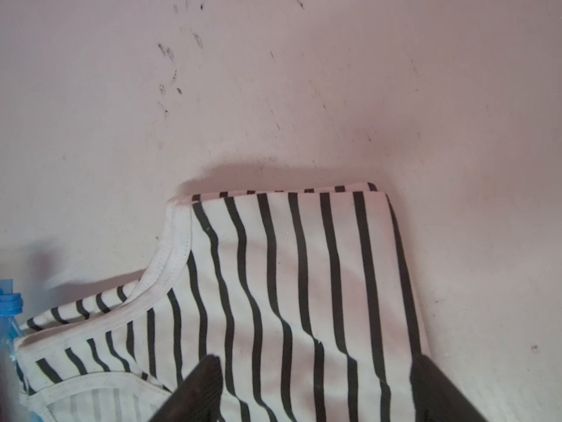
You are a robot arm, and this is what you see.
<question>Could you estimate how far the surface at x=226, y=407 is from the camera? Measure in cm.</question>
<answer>~18.8 centimetres.</answer>
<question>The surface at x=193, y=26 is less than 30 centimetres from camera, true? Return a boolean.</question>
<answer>True</answer>
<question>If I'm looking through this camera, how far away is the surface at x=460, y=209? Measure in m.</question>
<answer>~0.139 metres.</answer>
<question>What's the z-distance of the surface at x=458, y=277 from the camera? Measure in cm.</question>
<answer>~13.9 centimetres.</answer>
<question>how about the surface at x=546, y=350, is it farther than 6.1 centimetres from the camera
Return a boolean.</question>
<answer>True</answer>
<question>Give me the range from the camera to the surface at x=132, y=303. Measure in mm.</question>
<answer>~218 millimetres.</answer>
